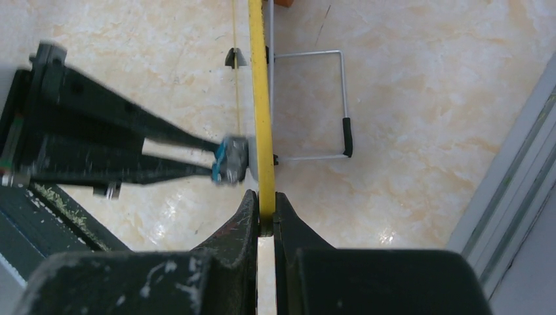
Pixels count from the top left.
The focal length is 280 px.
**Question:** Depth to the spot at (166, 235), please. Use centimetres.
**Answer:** ~42.6 cm

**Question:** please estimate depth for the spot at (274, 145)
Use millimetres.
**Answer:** ~402 mm

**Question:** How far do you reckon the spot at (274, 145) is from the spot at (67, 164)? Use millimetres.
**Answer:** ~273 mm

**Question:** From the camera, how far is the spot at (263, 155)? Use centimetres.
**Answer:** ~11.3 cm

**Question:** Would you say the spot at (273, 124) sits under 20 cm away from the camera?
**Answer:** No

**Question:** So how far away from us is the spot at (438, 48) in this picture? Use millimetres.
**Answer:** ~362 mm

